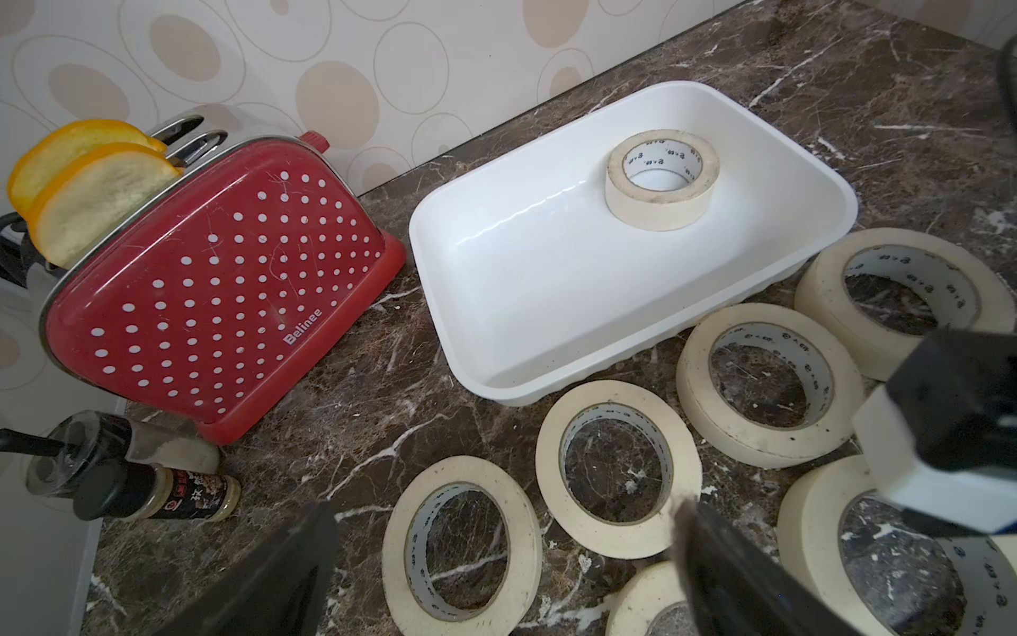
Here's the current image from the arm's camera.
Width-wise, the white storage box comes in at 352 mm.
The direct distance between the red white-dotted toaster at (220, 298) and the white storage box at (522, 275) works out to 277 mm.
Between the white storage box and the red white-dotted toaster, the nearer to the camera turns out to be the red white-dotted toaster.
